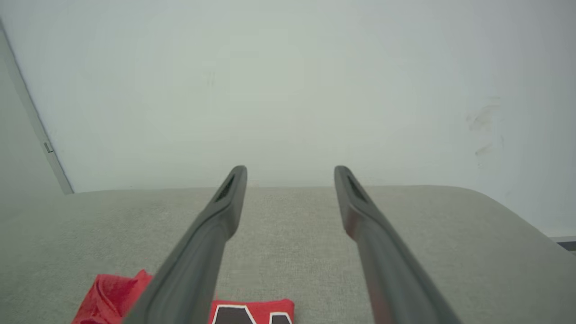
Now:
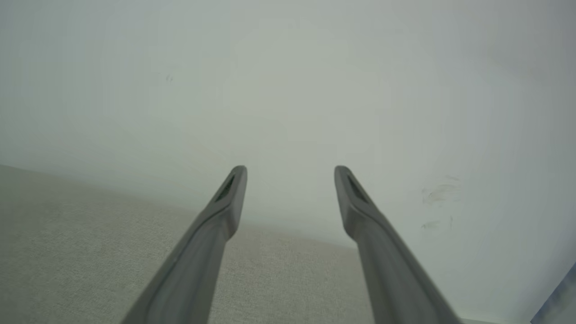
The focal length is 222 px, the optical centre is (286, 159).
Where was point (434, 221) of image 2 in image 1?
[486, 145]
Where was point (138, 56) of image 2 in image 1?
[179, 72]
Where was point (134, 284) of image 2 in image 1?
[243, 234]
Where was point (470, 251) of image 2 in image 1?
[531, 167]
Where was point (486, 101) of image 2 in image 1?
[509, 11]
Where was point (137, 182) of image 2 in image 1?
[205, 179]
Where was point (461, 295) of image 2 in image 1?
[532, 214]
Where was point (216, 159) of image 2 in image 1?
[265, 141]
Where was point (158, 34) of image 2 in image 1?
[190, 48]
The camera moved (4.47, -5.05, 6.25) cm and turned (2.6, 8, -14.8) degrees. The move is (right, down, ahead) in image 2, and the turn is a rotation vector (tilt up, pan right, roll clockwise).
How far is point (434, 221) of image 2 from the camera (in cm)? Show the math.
In image 1: (486, 145)
Lens distortion: too large to triangulate
Depth by eye ≈ 60.5 cm
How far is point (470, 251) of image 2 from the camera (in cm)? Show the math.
In image 1: (531, 167)
Lens distortion: too large to triangulate
Depth by eye ≈ 62.4 cm
